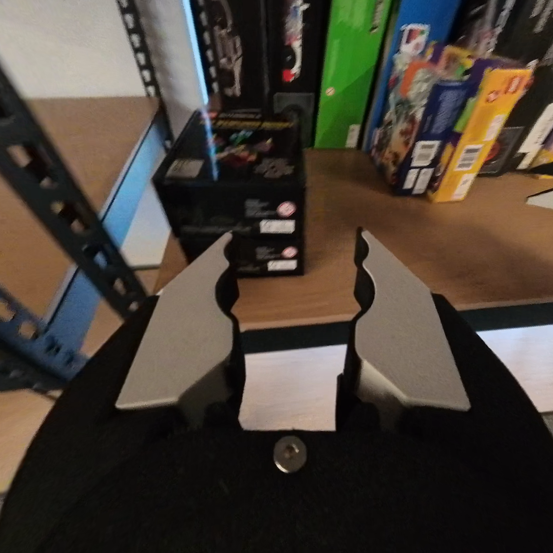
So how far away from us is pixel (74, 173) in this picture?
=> 433 mm
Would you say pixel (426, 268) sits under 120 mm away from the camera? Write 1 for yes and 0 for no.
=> 0
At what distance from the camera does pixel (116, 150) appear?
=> 476 mm
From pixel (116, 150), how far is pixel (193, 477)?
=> 549 mm
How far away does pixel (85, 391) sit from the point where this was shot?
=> 71 mm
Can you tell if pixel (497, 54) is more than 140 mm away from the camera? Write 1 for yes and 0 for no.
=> 1
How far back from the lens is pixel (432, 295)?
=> 87 mm
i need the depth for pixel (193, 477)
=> 51 mm
